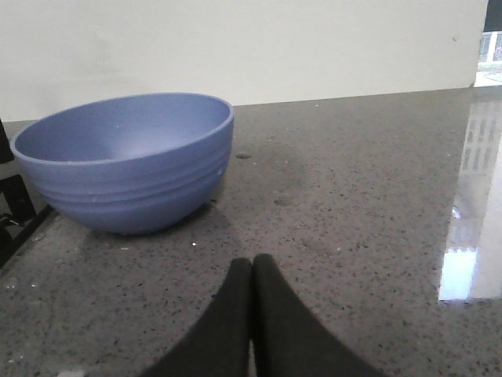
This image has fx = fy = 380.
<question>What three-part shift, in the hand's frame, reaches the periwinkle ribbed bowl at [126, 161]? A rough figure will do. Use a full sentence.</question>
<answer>The fingertips will meet the periwinkle ribbed bowl at [126, 161] after a gripper-frame move of 7 cm to the left, 1 cm up and 10 cm forward.</answer>
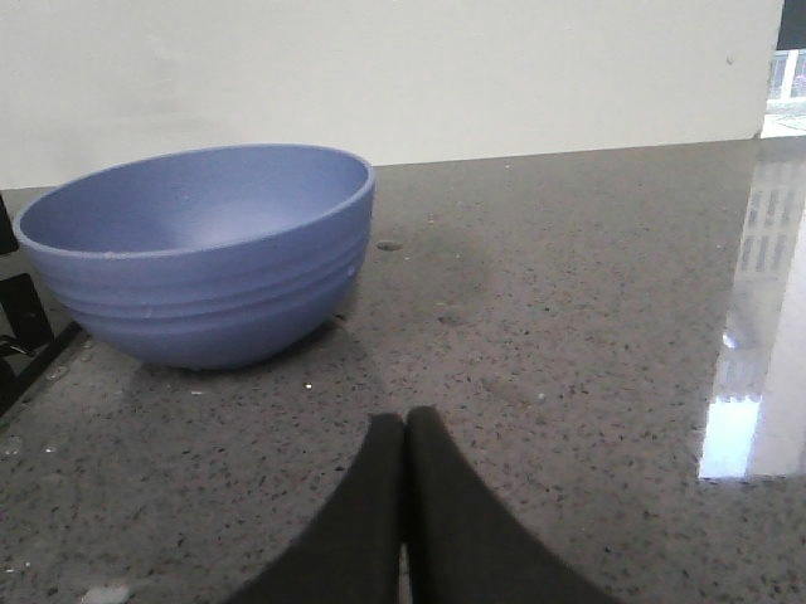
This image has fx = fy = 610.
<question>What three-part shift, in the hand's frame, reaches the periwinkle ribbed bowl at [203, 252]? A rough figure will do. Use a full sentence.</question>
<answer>The fingertips will meet the periwinkle ribbed bowl at [203, 252] after a gripper-frame move of 7 cm to the left, 1 cm up and 10 cm forward.</answer>
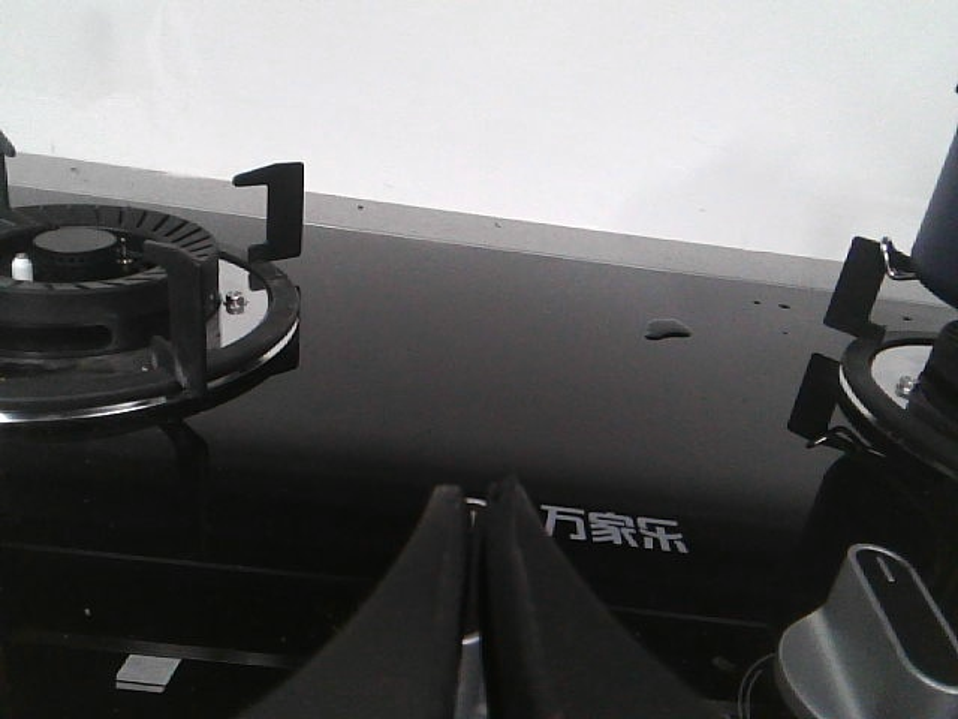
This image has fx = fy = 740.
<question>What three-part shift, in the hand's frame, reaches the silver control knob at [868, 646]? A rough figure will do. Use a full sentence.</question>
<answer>The fingertips will meet the silver control knob at [868, 646] after a gripper-frame move of 9 cm to the right, 5 cm down and 3 cm forward.</answer>
